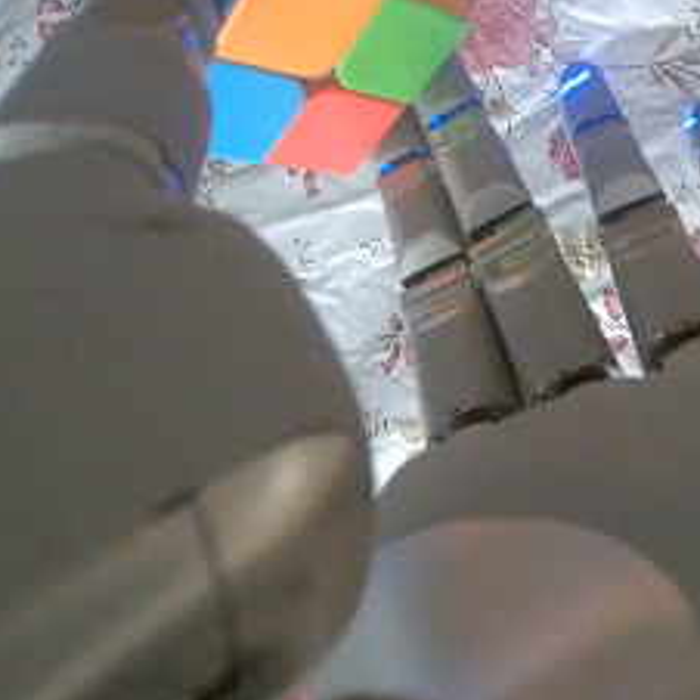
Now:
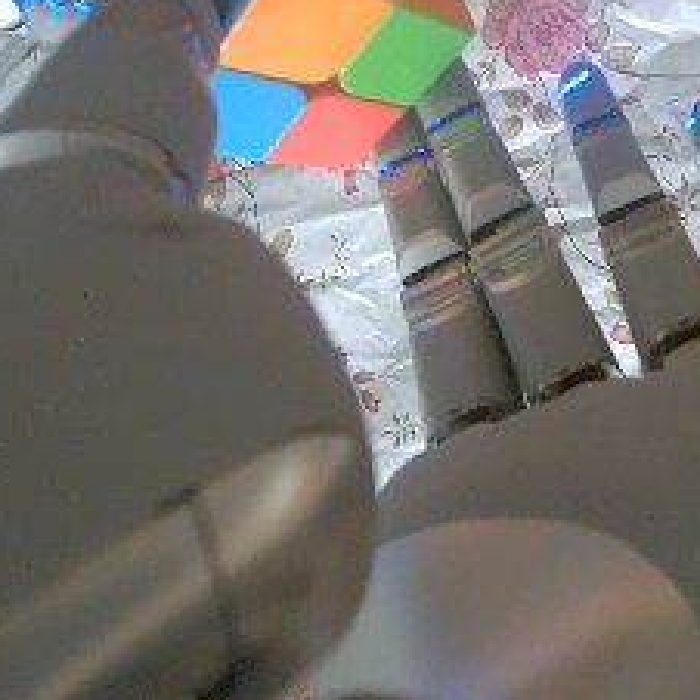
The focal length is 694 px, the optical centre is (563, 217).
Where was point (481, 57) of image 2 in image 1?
hidden
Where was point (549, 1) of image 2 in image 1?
out of view
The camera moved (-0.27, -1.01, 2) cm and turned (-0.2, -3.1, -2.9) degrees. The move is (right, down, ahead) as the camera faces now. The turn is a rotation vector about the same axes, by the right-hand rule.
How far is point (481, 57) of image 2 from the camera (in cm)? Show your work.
In image 1: hidden, so can't triangulate
Estimated depth ~ 55.5 cm
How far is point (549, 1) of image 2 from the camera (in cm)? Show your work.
In image 1: out of view, so can't triangulate
Estimated depth ~ 54.3 cm
